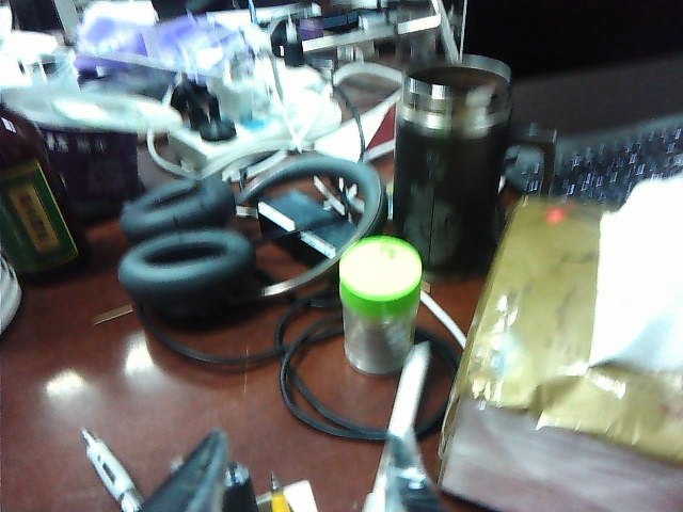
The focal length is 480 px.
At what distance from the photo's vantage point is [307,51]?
0.882 m

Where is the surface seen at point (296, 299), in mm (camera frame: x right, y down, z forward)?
(-41, 36, 389)

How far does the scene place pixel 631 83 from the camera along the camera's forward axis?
447 mm

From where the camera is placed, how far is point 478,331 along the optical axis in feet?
0.776

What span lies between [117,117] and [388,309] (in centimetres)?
34.9

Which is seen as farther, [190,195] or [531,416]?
[190,195]

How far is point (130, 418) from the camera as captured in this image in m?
0.310

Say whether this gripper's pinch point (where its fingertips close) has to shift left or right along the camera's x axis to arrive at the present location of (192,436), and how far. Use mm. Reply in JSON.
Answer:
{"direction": "left", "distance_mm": 86}

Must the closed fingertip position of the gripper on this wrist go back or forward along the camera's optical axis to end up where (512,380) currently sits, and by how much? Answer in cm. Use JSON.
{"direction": "forward", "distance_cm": 11.6}

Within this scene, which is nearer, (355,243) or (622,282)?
(622,282)

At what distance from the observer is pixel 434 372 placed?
1.090 feet

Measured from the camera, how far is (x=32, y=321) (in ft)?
1.258

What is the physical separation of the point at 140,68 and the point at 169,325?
0.523 metres

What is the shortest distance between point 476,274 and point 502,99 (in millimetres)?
144

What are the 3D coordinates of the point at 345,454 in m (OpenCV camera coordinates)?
(-0.001, 0.118, 0.286)

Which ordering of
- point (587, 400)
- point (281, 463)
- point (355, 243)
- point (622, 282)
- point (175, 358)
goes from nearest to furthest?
1. point (587, 400)
2. point (622, 282)
3. point (281, 463)
4. point (175, 358)
5. point (355, 243)

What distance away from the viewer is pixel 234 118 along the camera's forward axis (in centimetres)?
59.1

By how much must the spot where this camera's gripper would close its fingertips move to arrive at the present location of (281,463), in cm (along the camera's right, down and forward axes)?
(-3.0, 8.4, 18.7)

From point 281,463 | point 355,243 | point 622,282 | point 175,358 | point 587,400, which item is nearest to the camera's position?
point 587,400

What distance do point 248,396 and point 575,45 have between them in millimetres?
375

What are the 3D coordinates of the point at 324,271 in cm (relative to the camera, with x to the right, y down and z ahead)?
(-1.8, 1.3, 37.7)

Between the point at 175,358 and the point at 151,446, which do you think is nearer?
the point at 151,446

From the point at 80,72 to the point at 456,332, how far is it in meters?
0.709

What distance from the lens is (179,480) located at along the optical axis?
0.260 feet

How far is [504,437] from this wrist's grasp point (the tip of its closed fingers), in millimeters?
149

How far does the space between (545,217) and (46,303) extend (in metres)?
0.390

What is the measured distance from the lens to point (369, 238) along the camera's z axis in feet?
1.280
